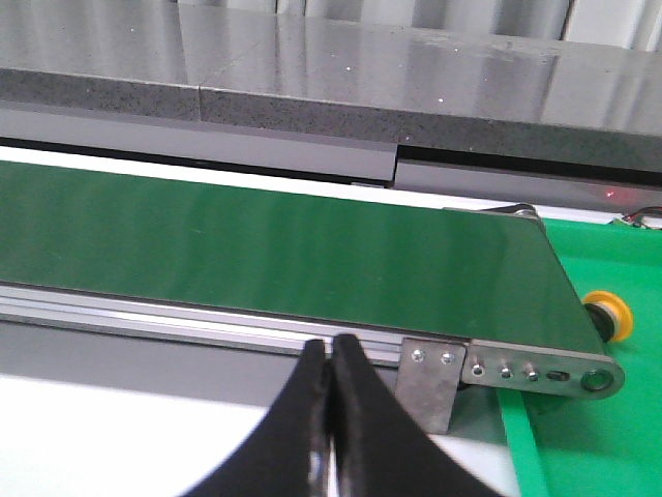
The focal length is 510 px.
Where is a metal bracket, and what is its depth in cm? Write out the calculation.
Pixel: (429, 378)
Edges: (397, 380), (456, 391)
Span in the image = √((456 − 397)² + (391 − 380)²) = 60 px
True span ≈ 3.3 cm
Distance from the camera = focal length × true span / span in the image = 510 × 3.3 / 60 = 28.1 cm
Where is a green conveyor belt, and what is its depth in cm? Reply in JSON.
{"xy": [260, 243], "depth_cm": 33.6}
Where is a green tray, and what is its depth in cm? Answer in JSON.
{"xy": [579, 446], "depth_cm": 29.8}
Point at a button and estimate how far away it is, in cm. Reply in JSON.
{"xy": [607, 316], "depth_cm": 35.8}
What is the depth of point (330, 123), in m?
0.54
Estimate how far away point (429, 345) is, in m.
0.27
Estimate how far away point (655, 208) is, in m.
0.57
